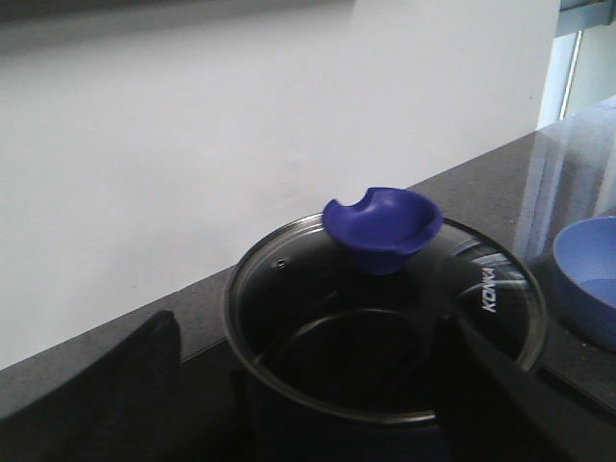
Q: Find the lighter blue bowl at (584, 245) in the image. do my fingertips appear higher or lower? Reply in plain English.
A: The fingertips are lower in the image.
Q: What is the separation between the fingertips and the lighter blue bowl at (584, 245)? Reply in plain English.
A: About 420 millimetres.
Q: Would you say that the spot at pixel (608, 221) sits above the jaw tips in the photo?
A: Yes.
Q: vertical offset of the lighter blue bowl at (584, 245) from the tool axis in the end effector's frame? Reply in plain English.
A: The gripper should go 115 millimetres down.
